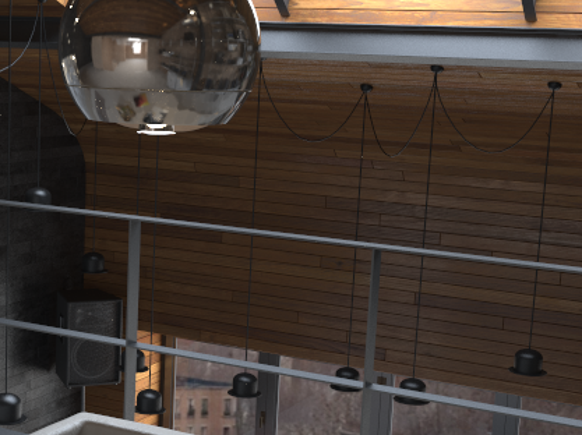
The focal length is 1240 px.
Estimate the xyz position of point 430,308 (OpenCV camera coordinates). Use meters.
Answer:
(0.98, 0.65, 8.91)

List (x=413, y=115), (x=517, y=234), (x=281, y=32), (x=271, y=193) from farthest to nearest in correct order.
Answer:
(x=271, y=193) → (x=517, y=234) → (x=413, y=115) → (x=281, y=32)

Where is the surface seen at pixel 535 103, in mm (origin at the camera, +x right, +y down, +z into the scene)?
(1370, -639, 7279)

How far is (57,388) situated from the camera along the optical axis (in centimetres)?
991

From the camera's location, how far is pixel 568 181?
327 inches

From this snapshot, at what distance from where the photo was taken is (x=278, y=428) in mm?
10042

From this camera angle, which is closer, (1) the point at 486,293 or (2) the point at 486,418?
(1) the point at 486,293

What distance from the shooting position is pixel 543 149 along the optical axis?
8071mm

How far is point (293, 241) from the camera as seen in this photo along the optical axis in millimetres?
9287

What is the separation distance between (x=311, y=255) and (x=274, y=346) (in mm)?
781

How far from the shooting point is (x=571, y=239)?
27.7 ft

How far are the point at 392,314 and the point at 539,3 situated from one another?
3.29 metres

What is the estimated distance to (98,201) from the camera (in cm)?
996

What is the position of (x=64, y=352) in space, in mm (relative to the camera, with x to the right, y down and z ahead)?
(-1743, 1040, 9417)

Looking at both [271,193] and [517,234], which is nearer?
[517,234]

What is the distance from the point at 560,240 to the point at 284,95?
2.10 m

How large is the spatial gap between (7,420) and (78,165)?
4.26 m

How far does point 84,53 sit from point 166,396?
9774 millimetres

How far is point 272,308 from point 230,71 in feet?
28.2

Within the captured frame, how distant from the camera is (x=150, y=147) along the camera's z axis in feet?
31.4

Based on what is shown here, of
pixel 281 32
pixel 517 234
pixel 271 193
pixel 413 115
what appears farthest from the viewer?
pixel 271 193

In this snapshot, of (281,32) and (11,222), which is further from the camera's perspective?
(11,222)

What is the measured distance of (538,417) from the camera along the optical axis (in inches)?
156
